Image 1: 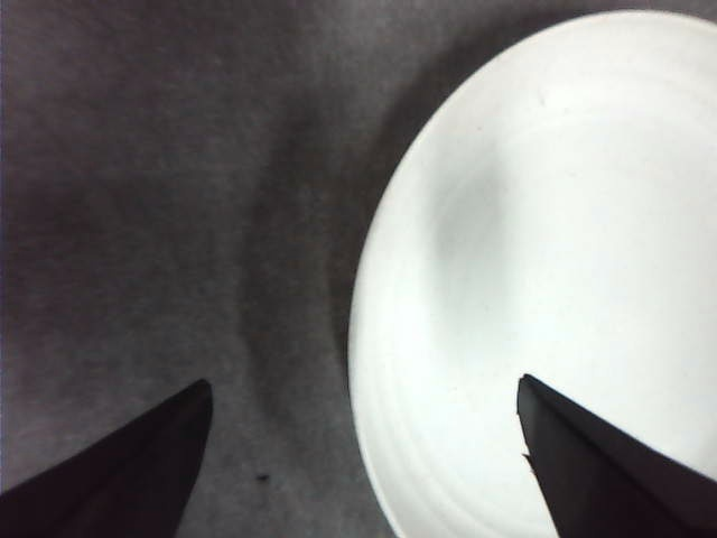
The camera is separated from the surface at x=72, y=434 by 5.9 in.
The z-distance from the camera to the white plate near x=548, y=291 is 7.1 in.
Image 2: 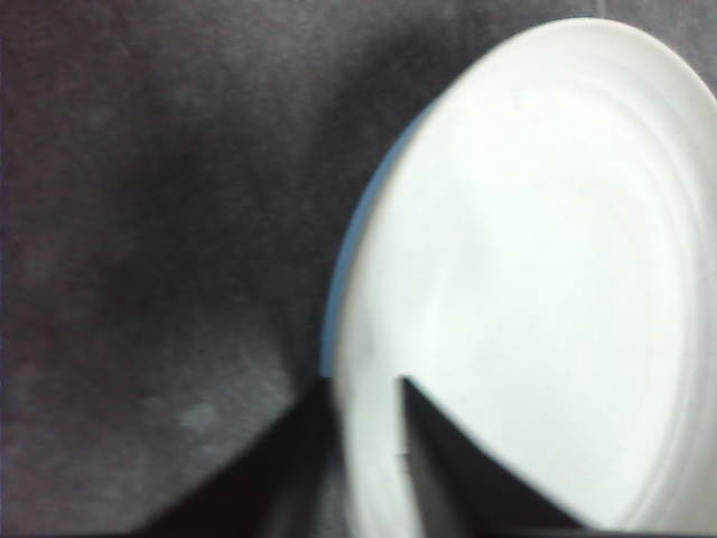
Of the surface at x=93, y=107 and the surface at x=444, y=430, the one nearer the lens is the surface at x=444, y=430.
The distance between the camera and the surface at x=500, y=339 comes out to 6.5 in.
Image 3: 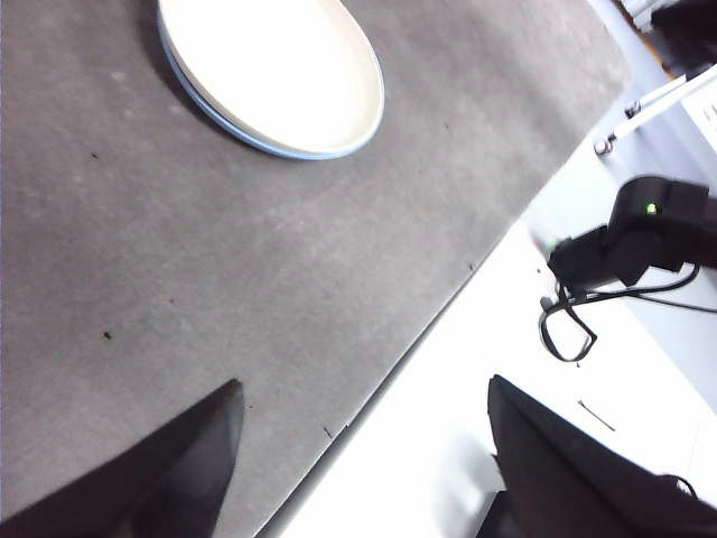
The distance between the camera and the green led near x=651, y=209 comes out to 17.4 in.
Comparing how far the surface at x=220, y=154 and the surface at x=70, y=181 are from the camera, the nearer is the surface at x=70, y=181.
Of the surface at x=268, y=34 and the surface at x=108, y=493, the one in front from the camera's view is the surface at x=108, y=493.
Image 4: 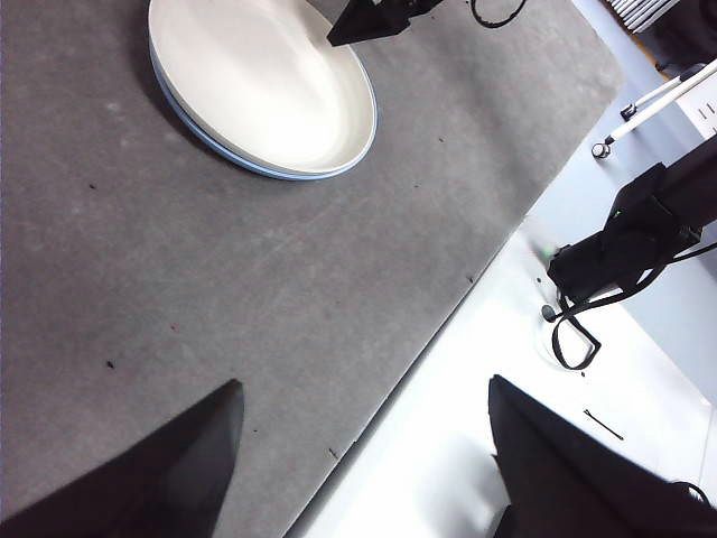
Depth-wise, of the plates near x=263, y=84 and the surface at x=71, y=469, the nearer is the surface at x=71, y=469.
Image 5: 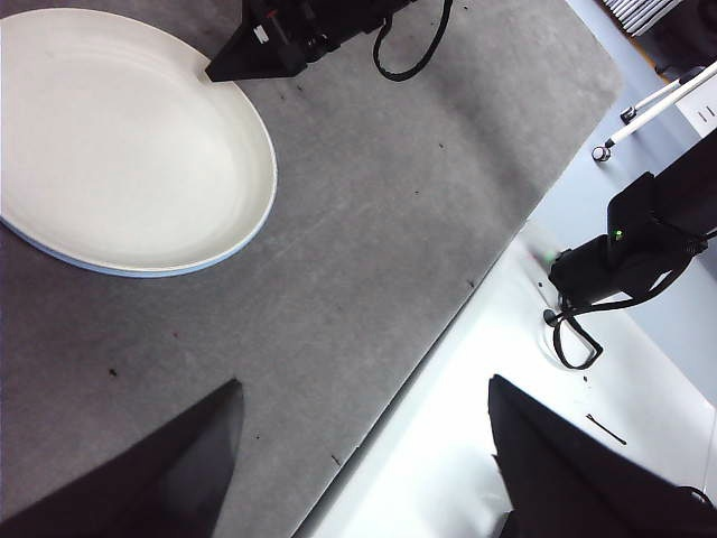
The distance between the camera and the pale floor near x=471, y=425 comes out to 17.0 in.
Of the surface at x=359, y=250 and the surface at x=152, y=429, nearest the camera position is the surface at x=152, y=429.
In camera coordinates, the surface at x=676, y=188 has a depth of 16.9 in.
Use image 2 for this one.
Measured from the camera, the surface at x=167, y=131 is 5.5 in away.
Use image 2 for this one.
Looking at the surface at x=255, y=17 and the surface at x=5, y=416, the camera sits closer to the surface at x=5, y=416.
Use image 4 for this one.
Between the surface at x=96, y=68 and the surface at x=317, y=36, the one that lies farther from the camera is the surface at x=317, y=36.
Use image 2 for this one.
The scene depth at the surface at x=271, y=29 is 6.0 in.
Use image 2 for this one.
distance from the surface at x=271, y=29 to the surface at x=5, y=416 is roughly 5.0 in
